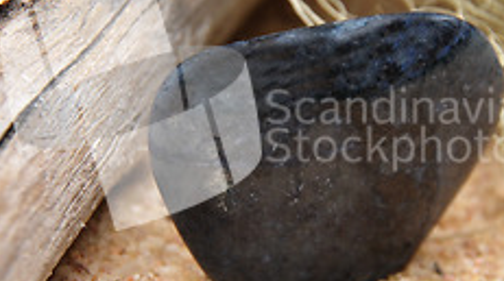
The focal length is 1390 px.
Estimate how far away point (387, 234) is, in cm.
10.1
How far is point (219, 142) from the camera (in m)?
0.093
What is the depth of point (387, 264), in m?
0.104
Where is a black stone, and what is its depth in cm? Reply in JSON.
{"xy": [334, 153], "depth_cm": 9.6}
